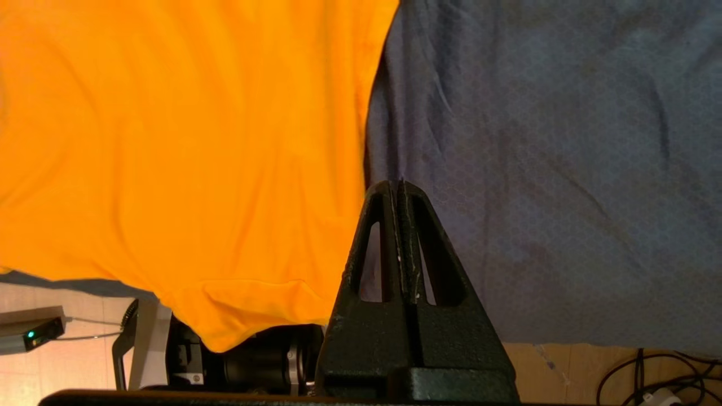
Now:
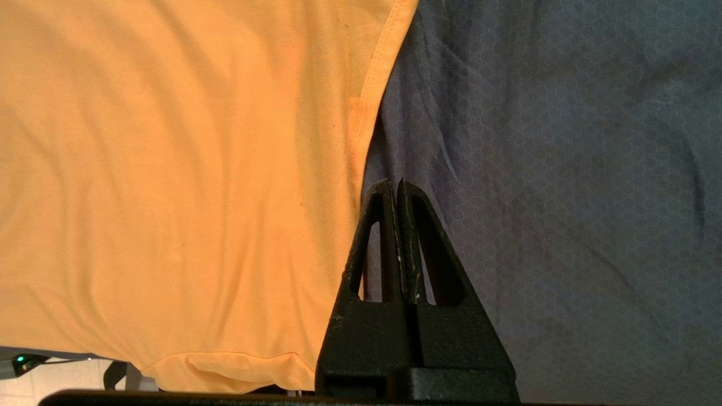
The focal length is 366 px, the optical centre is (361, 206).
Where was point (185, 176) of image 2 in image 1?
[211, 112]
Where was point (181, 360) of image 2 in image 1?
[198, 288]
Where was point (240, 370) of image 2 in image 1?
[252, 297]
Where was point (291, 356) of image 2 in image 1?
[298, 283]
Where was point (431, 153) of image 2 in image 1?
[428, 91]
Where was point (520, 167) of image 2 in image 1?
[506, 103]
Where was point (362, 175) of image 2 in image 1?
[367, 107]
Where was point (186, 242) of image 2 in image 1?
[208, 173]
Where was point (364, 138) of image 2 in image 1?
[370, 74]
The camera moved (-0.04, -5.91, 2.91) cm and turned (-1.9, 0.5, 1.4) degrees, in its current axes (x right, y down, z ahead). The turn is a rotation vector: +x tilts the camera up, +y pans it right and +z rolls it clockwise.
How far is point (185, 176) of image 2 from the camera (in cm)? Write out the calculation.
In image 1: (211, 112)
Lens distortion: small
Corrected for the turn = (211, 112) rotated by (1.9, -0.5, -1.4) degrees = (203, 102)
Parallax in y = 102 − 176 = -74 px
Pixels from centre = 102 − 206 = -104 px
Depth = (focal length × move down − pixels from centre × move ahead) ÷ parallax = (366 × (-5.91) − (-104) × 2.91) ÷ (-74) = (-2163.06 − (-302.64)) ÷ (-74) = -1860.42 ÷ (-74) = 25.1 cm
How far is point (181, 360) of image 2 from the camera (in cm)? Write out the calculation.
In image 1: (198, 288)
Lens distortion: small
Corrected for the turn = (198, 288) rotated by (1.9, -0.5, -1.4) degrees = (197, 280)
Parallax in y = 280 − 360 = -80 px
Pixels from centre = 280 − 206 = 74 px
Depth = (focal length × move down − pixels from centre × move ahead) ÷ parallax = (366 × (-5.91) − 74 × 2.91) ÷ (-80) = (-2163.06 − 215.34) ÷ (-80) = -2378.4 ÷ (-80) = 29.7 cm
